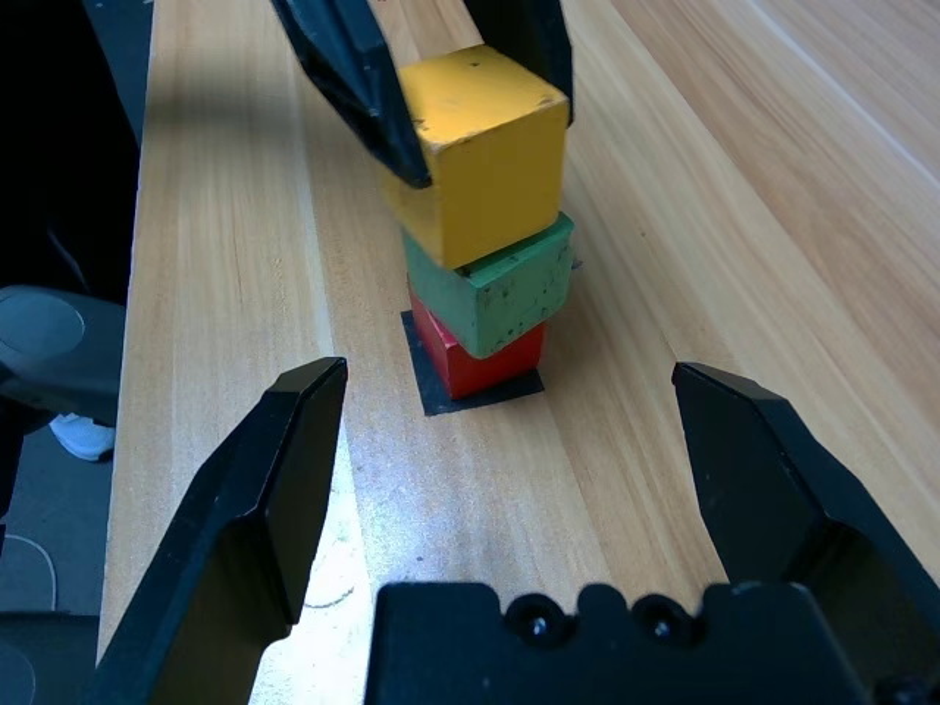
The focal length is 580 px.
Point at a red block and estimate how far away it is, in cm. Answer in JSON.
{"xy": [467, 375], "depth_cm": 22.7}
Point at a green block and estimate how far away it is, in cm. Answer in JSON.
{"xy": [491, 300], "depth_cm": 17.5}
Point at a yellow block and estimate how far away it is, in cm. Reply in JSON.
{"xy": [491, 121], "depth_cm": 14.7}
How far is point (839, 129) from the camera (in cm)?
31.8
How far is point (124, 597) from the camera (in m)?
0.198
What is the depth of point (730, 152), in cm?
31.3
